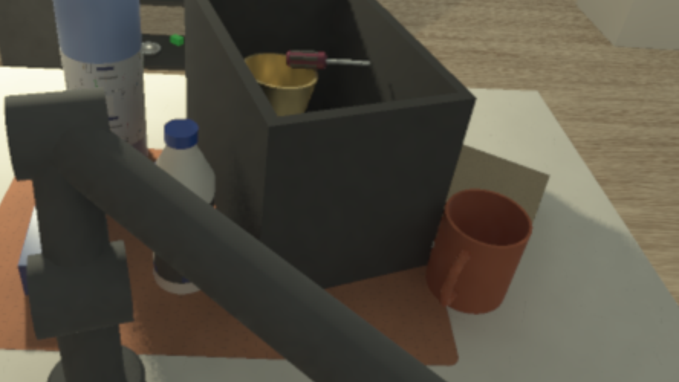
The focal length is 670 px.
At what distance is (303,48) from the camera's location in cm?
84.6

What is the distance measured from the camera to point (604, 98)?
2609 millimetres

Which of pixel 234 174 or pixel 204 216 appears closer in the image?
pixel 204 216

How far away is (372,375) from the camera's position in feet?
1.20

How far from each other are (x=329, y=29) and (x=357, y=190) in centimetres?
30.2

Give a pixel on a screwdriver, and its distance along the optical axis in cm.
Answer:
(314, 60), 72.6 cm

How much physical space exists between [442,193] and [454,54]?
2.17 meters

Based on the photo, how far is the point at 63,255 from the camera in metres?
0.45

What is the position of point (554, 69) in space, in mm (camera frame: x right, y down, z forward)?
(879, -499, 2745)

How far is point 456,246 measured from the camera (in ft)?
2.17

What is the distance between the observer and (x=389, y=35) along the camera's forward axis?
28.07 inches

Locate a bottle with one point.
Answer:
[101,20]

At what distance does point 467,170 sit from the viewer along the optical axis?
0.82 m

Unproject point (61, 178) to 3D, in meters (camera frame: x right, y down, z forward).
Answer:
(-0.190, -0.009, 0.448)

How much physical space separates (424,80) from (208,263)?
0.35 meters

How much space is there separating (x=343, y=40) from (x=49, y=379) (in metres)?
0.50

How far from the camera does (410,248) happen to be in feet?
2.35

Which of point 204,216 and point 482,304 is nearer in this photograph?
point 204,216

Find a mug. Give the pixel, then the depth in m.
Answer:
(474,257), 0.654 m

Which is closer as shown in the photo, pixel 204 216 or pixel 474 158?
pixel 204 216
